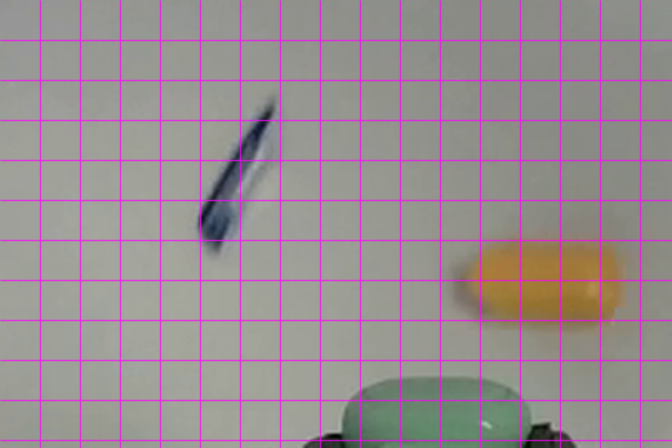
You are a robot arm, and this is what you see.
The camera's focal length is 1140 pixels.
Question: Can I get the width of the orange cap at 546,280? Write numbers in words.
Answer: one inch

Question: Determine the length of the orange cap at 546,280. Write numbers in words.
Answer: two inches

